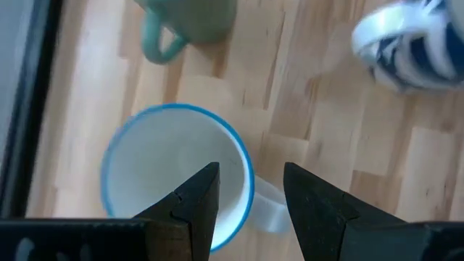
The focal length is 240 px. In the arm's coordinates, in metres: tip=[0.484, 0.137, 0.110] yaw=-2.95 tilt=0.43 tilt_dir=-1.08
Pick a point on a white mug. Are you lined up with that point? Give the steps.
White mug: pixel (176, 137)
Spot straight below the gripper: (261, 160)
Gap right in the image ≈ -0.047 m
Gap up in the image ≈ 0.018 m
Image right, in the arm's axes = (cos(yaw), sin(yaw)) = (cos(-2.95), sin(-2.95)) = (-0.982, -0.190)
Image up, in the arm's axes = (-sin(yaw), cos(yaw)) = (0.190, -0.982)
Move = gap right × image right + gap up × image up = -0.047 × (-0.982, -0.190) + 0.018 × (0.190, -0.982) = (0.050, -0.009) m
Goal = tip + move = (0.484, 0.137) + (0.050, -0.009) = (0.534, 0.128) m
Length of the move = √(0.050² + (-0.009)²) = 0.051 m
Lined up (within 0.02 m)? 0.051 ≥ 0.02, so no
